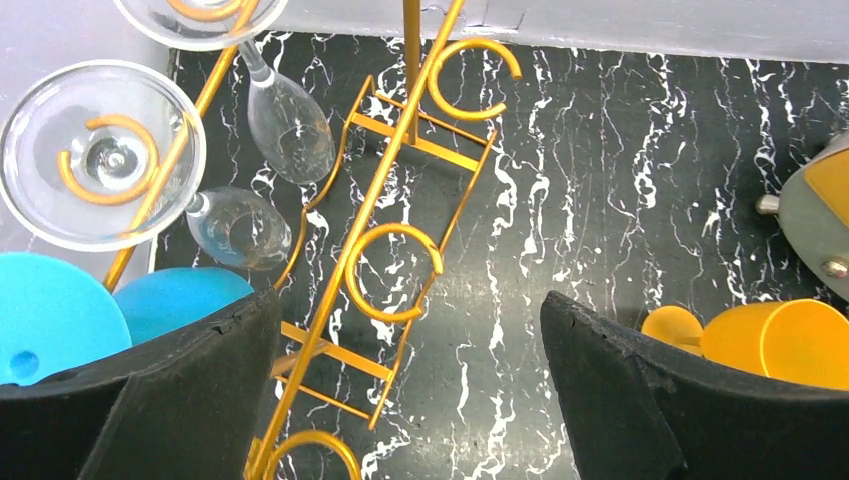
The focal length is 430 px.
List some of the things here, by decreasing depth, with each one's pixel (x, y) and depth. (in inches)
1. yellow goblet: [802, 341]; 14.4 in
2. clear wine glass: [80, 153]; 6.2 in

